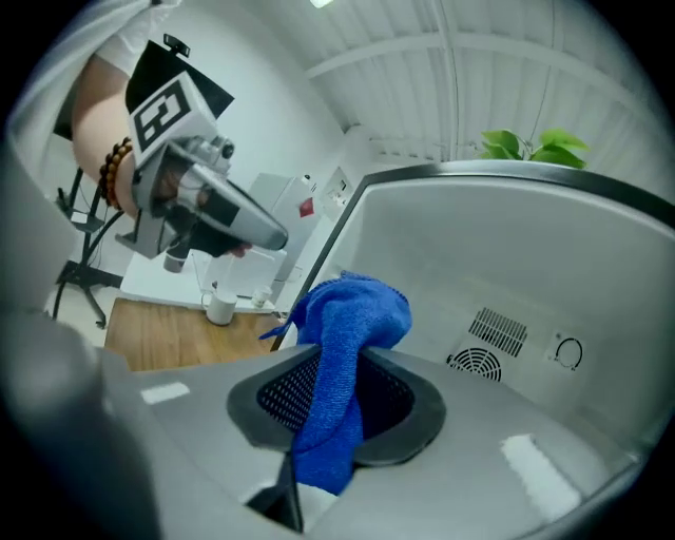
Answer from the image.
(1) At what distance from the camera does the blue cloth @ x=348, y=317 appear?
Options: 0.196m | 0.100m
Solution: 0.100m
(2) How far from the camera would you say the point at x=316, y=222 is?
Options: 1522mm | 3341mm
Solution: 1522mm
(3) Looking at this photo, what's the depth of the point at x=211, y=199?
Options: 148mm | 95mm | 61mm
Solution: 95mm
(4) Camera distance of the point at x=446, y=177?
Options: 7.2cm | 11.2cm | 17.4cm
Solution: 11.2cm
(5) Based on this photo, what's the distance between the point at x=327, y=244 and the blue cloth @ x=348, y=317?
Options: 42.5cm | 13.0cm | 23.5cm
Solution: 13.0cm
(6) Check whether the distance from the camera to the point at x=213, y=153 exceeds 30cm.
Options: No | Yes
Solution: No
